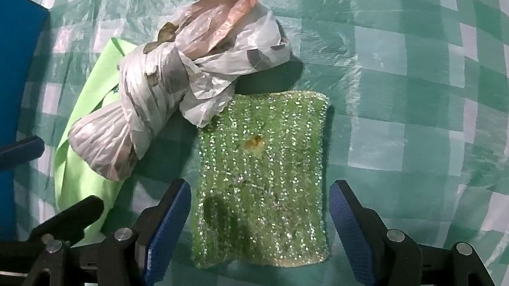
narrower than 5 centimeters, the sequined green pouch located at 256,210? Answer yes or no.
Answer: no
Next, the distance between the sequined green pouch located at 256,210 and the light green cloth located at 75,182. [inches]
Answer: Looks like 6.2 inches.
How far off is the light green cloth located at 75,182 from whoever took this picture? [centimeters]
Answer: I'd say 17.0 centimeters.
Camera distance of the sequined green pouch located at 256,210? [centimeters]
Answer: The sequined green pouch located at 256,210 sits about 13.7 centimeters away.
